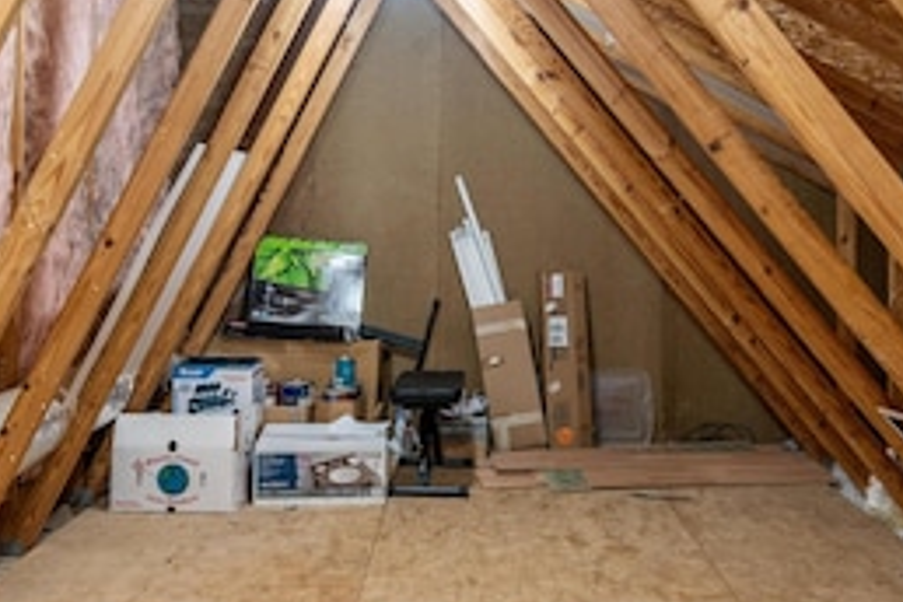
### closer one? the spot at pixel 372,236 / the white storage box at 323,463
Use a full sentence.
When the spot at pixel 372,236 and the white storage box at 323,463 are compared by distance to the camera, the closer is the white storage box at 323,463.

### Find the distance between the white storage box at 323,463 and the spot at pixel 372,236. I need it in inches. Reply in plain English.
Straight-line distance, the white storage box at 323,463 to the spot at pixel 372,236: 65.3 inches.

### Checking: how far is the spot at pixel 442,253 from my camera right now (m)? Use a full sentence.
The spot at pixel 442,253 sits 5.644 meters from the camera.

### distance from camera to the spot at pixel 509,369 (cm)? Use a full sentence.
The range from the camera to the spot at pixel 509,369 is 528.5 centimeters.

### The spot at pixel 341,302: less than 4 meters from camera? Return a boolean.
False

